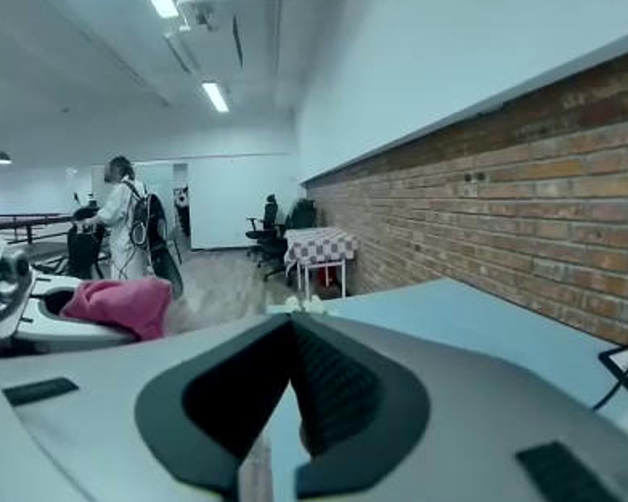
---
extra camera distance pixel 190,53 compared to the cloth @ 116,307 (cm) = 158.7
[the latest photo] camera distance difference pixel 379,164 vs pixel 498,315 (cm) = 86.4
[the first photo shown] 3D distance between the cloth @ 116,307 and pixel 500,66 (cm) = 89.5
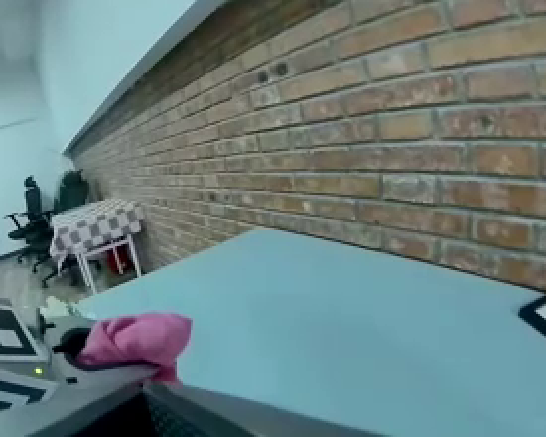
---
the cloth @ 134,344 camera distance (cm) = 23.0
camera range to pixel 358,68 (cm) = 59.7
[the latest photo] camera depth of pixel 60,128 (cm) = 275.0
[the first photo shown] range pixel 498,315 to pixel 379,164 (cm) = 118.9
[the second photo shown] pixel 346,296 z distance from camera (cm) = 55.8
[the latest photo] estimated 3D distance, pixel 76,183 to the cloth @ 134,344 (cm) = 296.4
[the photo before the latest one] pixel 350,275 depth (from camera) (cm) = 247.2
